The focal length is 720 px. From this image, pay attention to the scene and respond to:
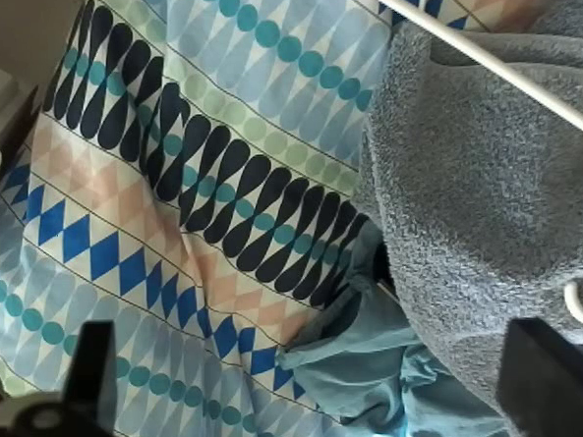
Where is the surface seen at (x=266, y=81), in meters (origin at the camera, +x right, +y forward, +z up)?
(-0.018, 0.507, 0.094)

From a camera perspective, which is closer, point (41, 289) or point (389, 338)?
point (41, 289)

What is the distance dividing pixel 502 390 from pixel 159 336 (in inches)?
16.16

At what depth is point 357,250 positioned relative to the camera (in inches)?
23.93

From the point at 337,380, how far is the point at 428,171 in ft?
0.726

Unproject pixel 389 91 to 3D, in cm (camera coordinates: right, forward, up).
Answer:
(6.5, 51.3, 8.6)

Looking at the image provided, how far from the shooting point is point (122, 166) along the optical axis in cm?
51.7

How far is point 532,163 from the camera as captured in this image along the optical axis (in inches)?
20.17

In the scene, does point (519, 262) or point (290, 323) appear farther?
point (290, 323)

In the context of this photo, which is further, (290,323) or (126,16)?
(290,323)

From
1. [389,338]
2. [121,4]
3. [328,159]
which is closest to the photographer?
[121,4]

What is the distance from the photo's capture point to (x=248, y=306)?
59.6 cm

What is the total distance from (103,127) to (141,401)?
21.3 cm

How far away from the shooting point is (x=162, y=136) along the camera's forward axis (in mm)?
536

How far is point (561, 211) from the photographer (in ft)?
1.696

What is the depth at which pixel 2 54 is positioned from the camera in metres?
0.921

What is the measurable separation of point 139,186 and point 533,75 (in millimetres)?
274

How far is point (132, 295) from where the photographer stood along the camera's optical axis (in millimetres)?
532

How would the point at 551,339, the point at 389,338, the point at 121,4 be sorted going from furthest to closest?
the point at 389,338 > the point at 121,4 > the point at 551,339

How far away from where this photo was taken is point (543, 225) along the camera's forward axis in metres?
0.515

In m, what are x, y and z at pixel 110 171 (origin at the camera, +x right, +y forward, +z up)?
(-0.132, 0.517, 0.035)

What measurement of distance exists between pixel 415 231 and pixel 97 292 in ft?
0.755

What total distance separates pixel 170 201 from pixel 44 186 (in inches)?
3.85
